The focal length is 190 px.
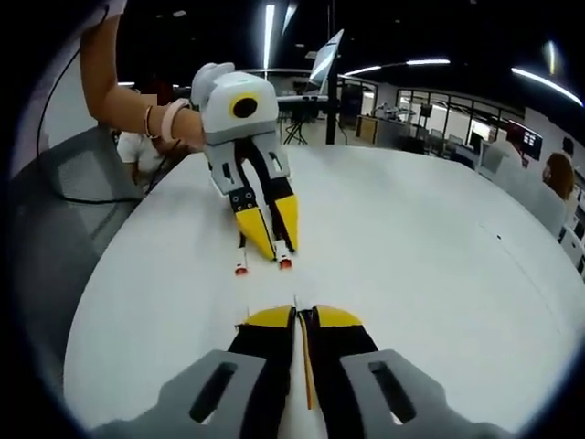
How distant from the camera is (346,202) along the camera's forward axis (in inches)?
10.22

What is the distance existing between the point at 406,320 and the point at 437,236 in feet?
0.464

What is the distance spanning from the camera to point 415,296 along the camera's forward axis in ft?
0.435

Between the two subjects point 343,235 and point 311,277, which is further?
point 343,235

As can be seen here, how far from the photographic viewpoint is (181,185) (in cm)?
29.7

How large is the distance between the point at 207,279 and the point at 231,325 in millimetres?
49

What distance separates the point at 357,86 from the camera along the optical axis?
4.489 m

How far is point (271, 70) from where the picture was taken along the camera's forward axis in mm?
4518

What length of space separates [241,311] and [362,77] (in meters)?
6.675

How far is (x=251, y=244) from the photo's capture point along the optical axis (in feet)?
0.595

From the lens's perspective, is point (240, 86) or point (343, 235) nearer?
point (240, 86)

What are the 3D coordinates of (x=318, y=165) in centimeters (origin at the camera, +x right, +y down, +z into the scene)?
(4.0, -11.7, 38.5)

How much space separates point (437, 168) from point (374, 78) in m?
6.219

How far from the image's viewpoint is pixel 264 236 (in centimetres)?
16.3

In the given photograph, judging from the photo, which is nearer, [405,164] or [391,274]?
[391,274]

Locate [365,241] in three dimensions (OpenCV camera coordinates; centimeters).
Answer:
(6.8, 2.0, 19.1)

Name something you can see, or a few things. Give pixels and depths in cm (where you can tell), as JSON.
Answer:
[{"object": "thin yellowish wire", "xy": [306, 370]}, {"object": "small red-ended connector", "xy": [284, 263], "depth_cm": 16.3}, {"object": "bracelet", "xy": [170, 119]}]

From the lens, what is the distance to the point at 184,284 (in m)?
0.135
